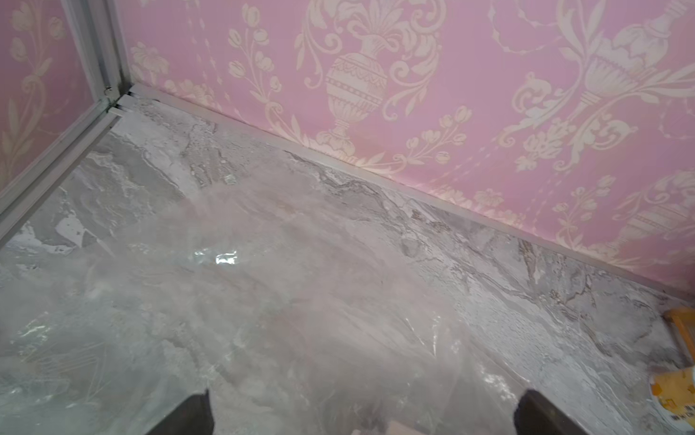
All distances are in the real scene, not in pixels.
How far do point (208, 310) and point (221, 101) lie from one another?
0.990 ft

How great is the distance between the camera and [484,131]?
1.483 feet

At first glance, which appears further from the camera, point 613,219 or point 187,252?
point 613,219

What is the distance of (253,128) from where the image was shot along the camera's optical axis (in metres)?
0.497

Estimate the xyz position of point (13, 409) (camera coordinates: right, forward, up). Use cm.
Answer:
(-25.0, 25.0, -13.5)

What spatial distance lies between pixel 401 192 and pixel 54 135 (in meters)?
0.472

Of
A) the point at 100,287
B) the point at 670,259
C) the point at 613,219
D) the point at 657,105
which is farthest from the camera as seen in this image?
the point at 670,259

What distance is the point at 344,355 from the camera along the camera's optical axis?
34.6cm

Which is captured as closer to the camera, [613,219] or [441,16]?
[441,16]

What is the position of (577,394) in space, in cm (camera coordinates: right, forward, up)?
(31.5, 41.1, -22.7)

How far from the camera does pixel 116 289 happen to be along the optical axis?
1.032 ft

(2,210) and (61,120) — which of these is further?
(61,120)

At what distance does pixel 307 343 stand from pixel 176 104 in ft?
1.220

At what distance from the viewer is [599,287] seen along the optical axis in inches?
21.58

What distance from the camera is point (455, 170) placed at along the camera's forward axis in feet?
1.678

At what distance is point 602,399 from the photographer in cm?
41.9

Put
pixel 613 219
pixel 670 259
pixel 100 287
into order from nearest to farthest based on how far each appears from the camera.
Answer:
pixel 100 287
pixel 613 219
pixel 670 259

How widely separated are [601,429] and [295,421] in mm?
403

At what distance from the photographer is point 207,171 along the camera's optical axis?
421mm

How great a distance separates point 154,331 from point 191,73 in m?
0.334

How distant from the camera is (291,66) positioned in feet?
1.421

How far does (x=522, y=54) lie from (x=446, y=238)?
0.818ft

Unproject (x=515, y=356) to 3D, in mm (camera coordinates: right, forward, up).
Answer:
(229, 414, -177)
